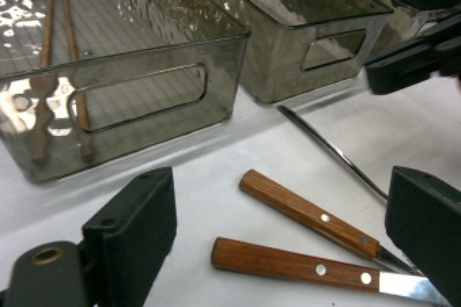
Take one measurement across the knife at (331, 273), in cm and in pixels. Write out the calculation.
Real span ~ 1.4 cm
Endpoints: (329, 284), (334, 260)
Span in pixels = sqrt((334 - 329)**2 + (284 - 260)**2) = 25 px
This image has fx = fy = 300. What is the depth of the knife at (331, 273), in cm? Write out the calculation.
Distance from the camera = focal length * real span / span in pixels = 300 * 1.4 / 25 = 16.8 cm
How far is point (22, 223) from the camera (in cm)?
16.2
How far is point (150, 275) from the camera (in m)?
0.079
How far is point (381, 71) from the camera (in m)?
0.199
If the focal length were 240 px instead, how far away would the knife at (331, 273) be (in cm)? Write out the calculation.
Distance from the camera = focal length * real span / span in pixels = 240 * 1.4 / 25 = 13.4 cm
